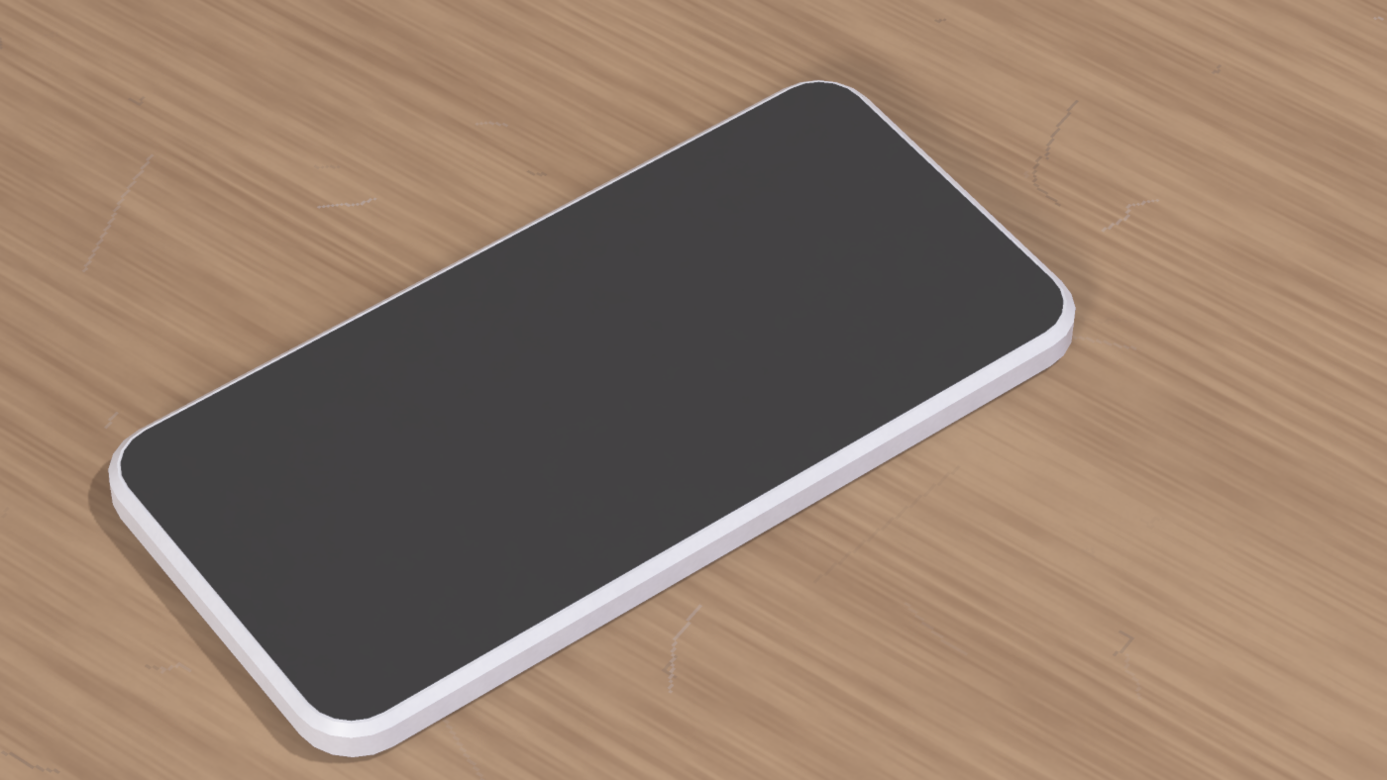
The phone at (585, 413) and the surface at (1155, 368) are 9.5 centimeters apart.
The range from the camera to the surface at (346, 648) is 64.0 centimeters.
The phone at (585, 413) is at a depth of 67.1 centimeters.
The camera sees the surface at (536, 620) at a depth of 64.4 centimeters.
